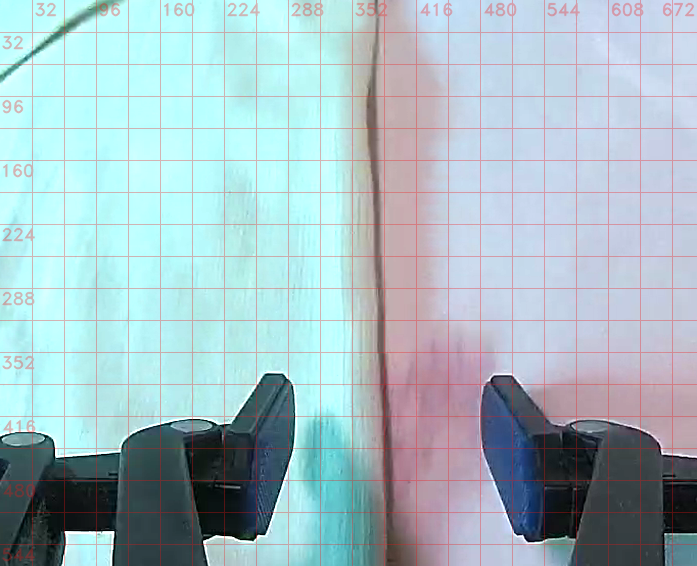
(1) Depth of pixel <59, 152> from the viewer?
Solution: 0.354 m
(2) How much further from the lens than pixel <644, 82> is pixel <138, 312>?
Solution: 0.061 m
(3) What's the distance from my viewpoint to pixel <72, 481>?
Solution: 0.091 m
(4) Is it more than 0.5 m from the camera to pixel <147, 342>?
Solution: no
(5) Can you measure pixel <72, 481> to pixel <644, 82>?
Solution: 0.178 m
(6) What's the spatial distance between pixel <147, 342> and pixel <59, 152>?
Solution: 0.155 m
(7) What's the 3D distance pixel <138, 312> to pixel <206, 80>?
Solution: 0.112 m
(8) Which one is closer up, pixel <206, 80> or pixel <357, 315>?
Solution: pixel <357, 315>
